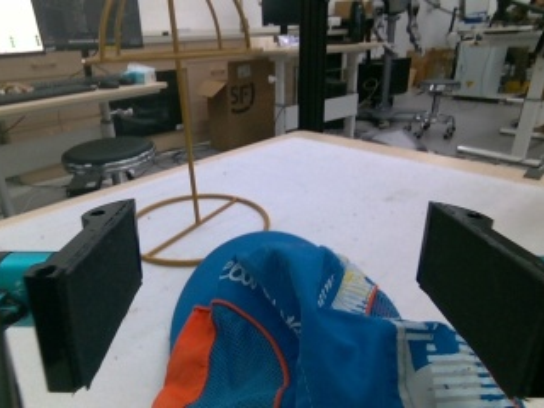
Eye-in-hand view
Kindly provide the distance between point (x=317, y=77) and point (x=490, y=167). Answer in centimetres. Roughly 101.4 centimetres.
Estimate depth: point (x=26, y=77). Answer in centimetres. Roughly 207.3 centimetres.
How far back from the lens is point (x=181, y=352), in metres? Roughly 0.201 metres.
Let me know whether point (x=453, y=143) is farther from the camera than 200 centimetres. Yes.
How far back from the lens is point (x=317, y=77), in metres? Roughly 1.464 metres.
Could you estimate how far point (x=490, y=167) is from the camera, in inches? Roughly 22.2 inches.
